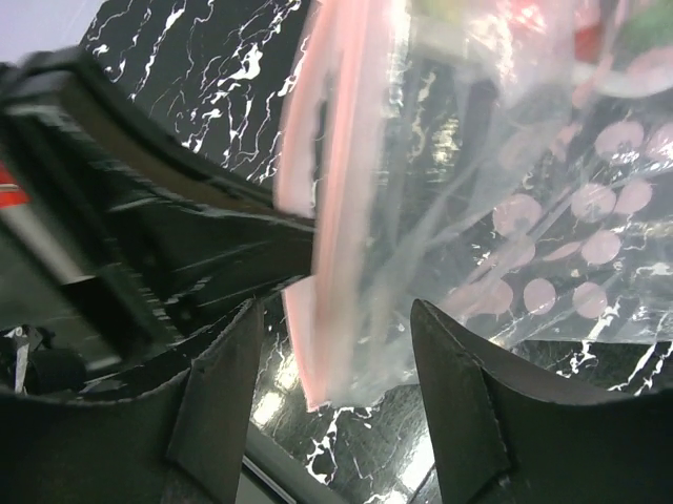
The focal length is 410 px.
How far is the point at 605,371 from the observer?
30.0 cm

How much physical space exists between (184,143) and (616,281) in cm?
41.7

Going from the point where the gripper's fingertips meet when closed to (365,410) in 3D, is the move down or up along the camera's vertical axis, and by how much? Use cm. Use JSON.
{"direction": "down", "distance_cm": 10.9}

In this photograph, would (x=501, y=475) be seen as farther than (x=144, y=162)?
No

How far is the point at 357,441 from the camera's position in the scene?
0.344 metres

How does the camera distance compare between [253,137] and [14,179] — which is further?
[253,137]

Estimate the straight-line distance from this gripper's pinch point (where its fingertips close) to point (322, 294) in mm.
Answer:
21

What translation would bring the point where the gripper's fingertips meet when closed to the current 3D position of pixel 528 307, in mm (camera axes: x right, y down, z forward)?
(148, 20, 169)

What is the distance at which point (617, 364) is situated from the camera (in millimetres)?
298

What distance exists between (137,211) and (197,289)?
0.040 metres

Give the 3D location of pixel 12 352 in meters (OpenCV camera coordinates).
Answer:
(-0.269, 0.079, 0.334)

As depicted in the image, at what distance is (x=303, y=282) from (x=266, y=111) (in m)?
0.280

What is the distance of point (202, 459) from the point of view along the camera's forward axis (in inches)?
3.35

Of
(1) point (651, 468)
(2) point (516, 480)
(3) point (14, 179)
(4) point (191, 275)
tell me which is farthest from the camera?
(4) point (191, 275)

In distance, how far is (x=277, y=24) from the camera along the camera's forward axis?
42.1cm

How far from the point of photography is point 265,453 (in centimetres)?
36.5

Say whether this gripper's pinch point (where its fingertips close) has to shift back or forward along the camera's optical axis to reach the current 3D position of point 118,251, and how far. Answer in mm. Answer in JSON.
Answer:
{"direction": "back", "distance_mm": 22}

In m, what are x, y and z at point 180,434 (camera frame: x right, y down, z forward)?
(-0.029, 0.032, 0.074)

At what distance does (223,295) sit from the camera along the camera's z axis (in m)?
0.168

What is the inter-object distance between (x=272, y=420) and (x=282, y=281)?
0.783 feet

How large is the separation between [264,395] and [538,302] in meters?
0.247

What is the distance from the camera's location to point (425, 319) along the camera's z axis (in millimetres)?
130

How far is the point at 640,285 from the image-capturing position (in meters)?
0.301

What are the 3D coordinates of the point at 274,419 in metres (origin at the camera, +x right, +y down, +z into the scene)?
(-0.059, 0.146, 0.367)

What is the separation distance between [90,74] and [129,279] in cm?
6.4

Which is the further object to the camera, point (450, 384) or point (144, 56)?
point (144, 56)

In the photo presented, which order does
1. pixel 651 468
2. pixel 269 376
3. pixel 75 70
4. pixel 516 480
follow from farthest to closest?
pixel 269 376 > pixel 75 70 > pixel 516 480 > pixel 651 468
